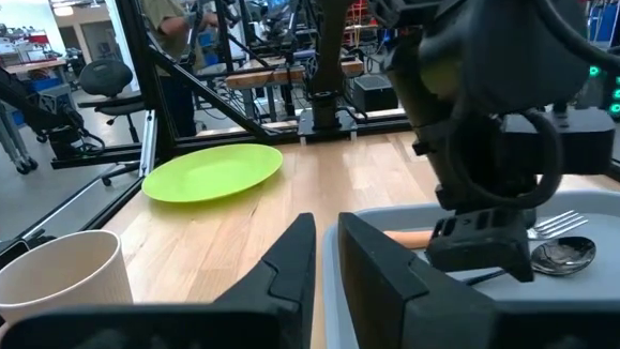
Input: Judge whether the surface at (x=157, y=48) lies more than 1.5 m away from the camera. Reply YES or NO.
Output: NO
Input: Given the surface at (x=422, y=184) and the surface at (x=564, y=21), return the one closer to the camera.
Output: I'd say the surface at (x=564, y=21).
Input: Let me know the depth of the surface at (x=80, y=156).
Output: Estimated at 0.784 m.
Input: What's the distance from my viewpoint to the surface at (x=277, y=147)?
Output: 0.752 m from the camera.
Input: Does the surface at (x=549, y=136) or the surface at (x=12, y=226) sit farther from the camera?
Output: the surface at (x=12, y=226)
